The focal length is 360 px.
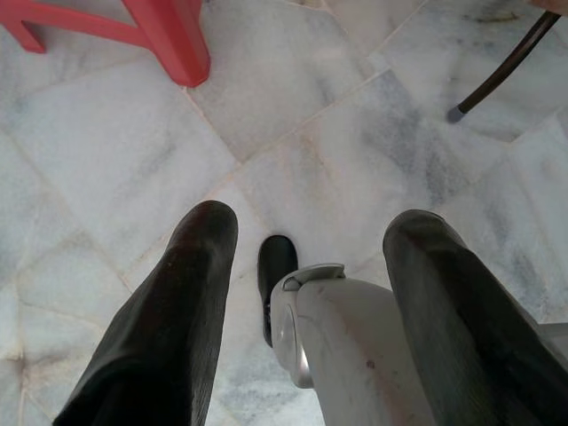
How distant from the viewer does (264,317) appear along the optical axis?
615 mm

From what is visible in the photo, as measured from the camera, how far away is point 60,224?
0.63 m

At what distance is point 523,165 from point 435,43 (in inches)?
11.28

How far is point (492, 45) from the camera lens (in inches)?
26.76

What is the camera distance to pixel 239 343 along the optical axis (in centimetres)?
62.5

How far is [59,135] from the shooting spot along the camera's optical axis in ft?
2.09

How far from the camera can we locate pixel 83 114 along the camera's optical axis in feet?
2.10

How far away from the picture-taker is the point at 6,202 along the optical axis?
0.63m

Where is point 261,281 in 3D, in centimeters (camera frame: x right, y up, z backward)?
(-4.0, -12.2, -61.5)

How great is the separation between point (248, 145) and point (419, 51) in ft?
1.22

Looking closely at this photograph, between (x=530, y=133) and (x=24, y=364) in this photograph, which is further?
(x=530, y=133)

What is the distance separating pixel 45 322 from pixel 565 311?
3.117ft

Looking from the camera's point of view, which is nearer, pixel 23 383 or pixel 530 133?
pixel 23 383

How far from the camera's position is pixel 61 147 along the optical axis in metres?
0.64

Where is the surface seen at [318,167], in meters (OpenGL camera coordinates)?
(0.060, 0.078, -0.649)

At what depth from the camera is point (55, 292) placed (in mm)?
625

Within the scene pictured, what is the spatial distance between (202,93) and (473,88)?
508 millimetres

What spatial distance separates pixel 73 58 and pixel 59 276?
39.1cm

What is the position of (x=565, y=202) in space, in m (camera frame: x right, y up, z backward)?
(0.536, 0.014, -0.675)
